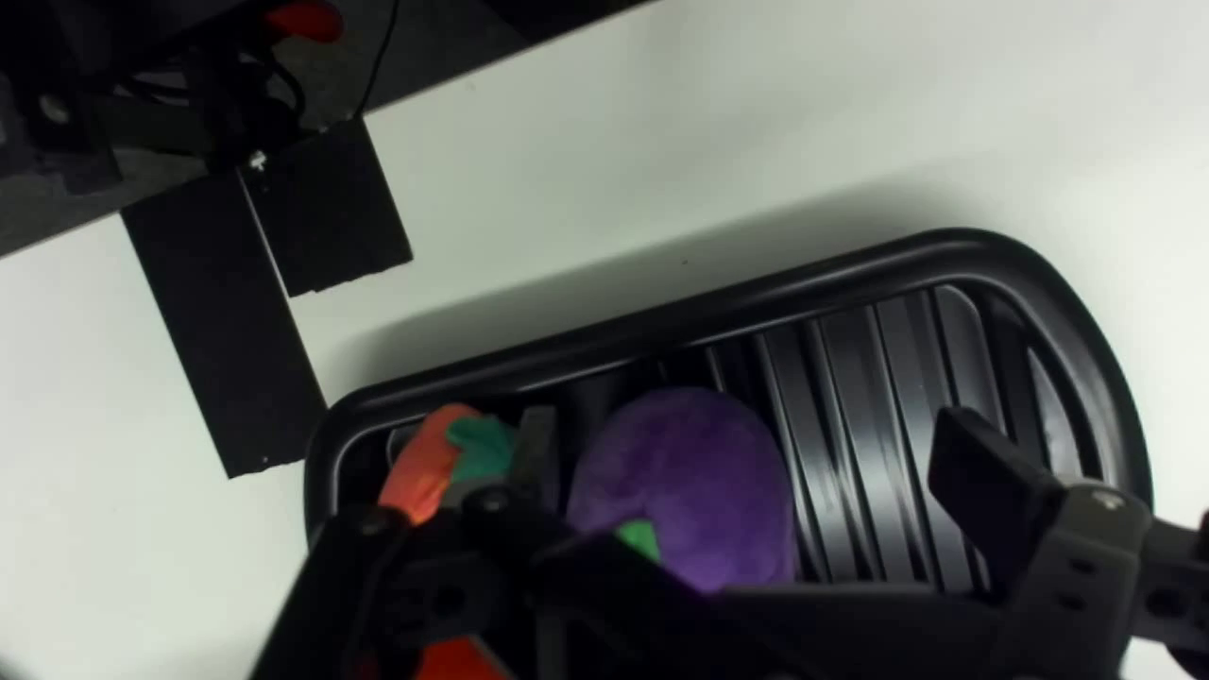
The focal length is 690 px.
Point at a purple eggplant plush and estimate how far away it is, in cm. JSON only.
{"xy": [682, 466], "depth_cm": 17.5}
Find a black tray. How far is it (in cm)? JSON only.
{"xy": [938, 319], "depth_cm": 21.7}
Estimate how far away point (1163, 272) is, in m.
0.21
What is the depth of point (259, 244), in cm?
24.7
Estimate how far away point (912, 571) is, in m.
0.23
